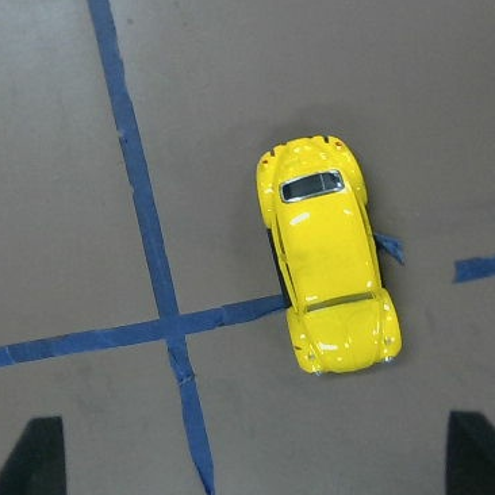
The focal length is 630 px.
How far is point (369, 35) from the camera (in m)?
0.286
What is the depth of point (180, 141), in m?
0.300
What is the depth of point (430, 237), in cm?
29.1
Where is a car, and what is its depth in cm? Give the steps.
Position in the image: (342, 318)
Endpoints: (298, 140), (354, 370)
Span in the image = sqrt((354 - 298)^2 + (370 - 140)^2) = 237 px
True span ≈ 10.6 cm
Distance = focal length * true span / span in the image = 630 * 10.6 / 237 = 28.2 cm
